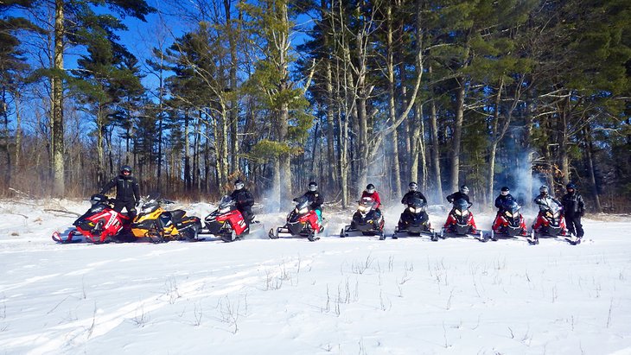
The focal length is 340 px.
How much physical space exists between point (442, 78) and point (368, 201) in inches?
301

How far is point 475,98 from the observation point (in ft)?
61.1

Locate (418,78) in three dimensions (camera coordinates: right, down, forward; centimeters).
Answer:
(434, -417, 1423)

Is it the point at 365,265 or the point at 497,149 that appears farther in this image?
the point at 497,149

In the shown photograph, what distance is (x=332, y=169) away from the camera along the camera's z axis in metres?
34.5

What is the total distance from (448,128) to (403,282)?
106ft

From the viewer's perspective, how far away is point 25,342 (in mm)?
2740

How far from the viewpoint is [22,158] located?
26516 mm

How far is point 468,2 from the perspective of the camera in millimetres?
13320

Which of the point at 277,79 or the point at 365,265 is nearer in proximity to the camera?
the point at 365,265

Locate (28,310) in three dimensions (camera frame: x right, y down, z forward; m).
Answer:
(-3.02, 1.40, 3.57)

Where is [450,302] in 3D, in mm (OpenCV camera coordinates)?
(1429, 1324, 3582)

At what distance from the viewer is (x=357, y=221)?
972 centimetres

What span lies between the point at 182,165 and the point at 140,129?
49.8 ft

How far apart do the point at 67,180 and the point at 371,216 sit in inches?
768

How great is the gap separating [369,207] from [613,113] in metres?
17.9

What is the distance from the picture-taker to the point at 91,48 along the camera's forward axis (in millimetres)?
14992

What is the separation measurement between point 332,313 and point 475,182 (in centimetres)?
2423

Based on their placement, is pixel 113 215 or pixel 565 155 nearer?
pixel 113 215

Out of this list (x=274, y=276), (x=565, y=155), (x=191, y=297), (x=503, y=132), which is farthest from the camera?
(x=565, y=155)

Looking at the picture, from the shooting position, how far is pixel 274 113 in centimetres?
1505

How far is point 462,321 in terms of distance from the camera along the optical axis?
3043 mm

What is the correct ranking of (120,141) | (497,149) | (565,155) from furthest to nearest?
1. (120,141)
2. (497,149)
3. (565,155)
